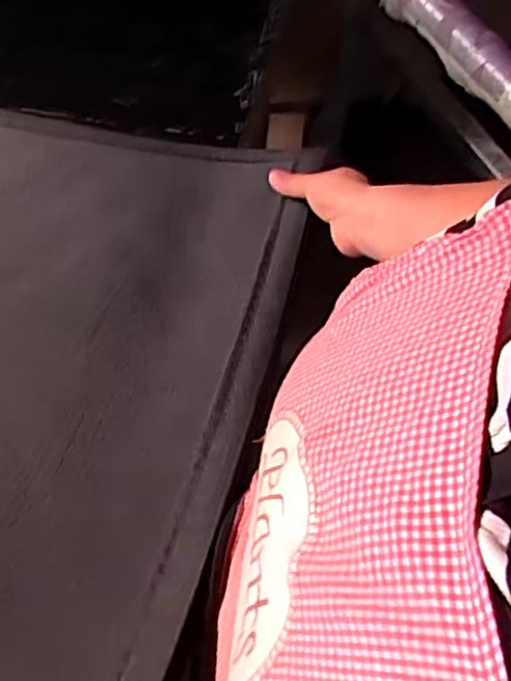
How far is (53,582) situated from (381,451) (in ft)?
0.966

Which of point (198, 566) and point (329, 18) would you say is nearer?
point (198, 566)

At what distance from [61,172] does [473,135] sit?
2.298 ft

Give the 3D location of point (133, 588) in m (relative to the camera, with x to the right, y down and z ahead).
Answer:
(-0.080, 0.163, 0.479)

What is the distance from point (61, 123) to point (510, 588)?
78.9 centimetres

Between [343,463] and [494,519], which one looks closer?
[494,519]

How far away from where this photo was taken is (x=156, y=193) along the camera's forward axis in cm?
76.3

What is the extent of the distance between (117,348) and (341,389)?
33.1 cm

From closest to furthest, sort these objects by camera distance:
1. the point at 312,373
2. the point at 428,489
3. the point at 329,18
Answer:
the point at 428,489
the point at 312,373
the point at 329,18

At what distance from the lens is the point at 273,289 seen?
0.655 m

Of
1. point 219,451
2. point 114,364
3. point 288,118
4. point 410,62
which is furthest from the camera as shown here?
point 288,118

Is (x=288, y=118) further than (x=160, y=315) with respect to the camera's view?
Yes

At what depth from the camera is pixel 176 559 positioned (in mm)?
490

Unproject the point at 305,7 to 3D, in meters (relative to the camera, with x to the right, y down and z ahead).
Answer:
(0.094, -0.628, 1.391)

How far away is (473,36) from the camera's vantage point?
1012 mm

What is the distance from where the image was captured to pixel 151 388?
0.601 metres

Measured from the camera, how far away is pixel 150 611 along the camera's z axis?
46.5cm

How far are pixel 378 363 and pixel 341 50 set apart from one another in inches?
52.58

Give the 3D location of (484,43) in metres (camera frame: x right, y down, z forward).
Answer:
(0.302, -0.395, 0.997)

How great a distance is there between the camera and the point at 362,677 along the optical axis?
25.6 cm

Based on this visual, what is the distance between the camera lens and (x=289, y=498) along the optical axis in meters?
0.336

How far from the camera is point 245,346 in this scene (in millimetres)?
620

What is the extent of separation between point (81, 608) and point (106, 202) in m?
0.421
